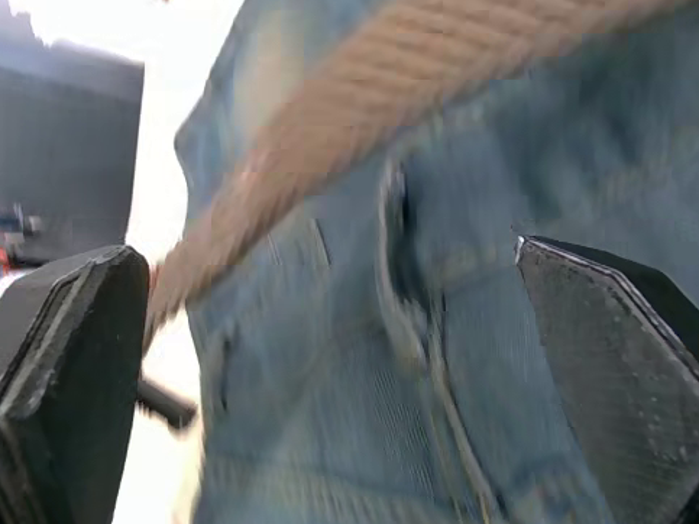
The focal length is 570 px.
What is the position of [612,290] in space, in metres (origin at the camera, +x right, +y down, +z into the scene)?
(0.034, 0.004, 0.076)

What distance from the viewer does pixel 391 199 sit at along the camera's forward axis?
0.209 metres

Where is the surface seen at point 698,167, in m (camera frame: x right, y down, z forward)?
(0.076, -0.021, 0.127)

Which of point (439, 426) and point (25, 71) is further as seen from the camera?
point (25, 71)

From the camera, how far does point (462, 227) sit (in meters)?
0.189

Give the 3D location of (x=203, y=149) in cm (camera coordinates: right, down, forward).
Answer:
(-12.0, -9.3, 45.5)

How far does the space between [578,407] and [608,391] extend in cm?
1.1

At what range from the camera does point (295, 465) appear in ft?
0.824

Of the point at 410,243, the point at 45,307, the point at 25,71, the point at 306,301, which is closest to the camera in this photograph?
the point at 45,307

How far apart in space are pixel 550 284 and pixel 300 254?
19.2 cm

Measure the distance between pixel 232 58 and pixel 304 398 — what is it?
0.296 m

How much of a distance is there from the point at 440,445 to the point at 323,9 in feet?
0.762

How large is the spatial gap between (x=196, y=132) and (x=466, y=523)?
40.0 cm

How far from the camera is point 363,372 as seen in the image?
221 millimetres

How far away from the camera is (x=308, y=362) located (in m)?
0.259

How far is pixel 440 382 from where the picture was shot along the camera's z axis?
7.30 inches

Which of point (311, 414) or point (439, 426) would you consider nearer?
point (439, 426)

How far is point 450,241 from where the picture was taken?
0.192 m

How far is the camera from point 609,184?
0.145m

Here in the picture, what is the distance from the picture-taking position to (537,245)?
100mm

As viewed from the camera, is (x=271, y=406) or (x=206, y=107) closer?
(x=271, y=406)

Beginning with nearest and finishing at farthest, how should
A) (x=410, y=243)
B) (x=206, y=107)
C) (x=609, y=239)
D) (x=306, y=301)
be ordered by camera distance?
(x=609, y=239)
(x=410, y=243)
(x=306, y=301)
(x=206, y=107)

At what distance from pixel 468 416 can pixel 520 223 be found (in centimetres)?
5.9
